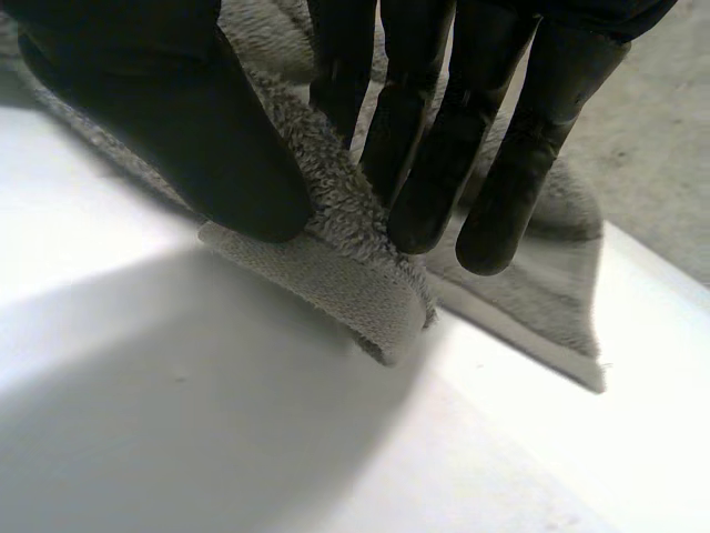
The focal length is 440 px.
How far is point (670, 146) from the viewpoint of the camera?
54.0cm

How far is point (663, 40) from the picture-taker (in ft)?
1.700

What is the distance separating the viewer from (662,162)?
1.798 ft

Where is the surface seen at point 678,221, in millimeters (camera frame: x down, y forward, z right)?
(-53, 555, 420)

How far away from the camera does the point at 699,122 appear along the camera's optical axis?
1.706 feet

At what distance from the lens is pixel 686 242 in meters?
0.557

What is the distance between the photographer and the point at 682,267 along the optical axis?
0.563 m

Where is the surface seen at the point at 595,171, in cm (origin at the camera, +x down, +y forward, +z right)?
(-12.4, 58.8, 33.1)

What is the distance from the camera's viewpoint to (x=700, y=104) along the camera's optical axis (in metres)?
0.516

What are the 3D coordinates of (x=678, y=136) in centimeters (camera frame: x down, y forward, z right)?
(-15.6, 53.4, 40.4)

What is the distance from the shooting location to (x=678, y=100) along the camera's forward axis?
1.723ft

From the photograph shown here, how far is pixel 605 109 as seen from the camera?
1.855ft

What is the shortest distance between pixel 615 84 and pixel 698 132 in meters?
0.112
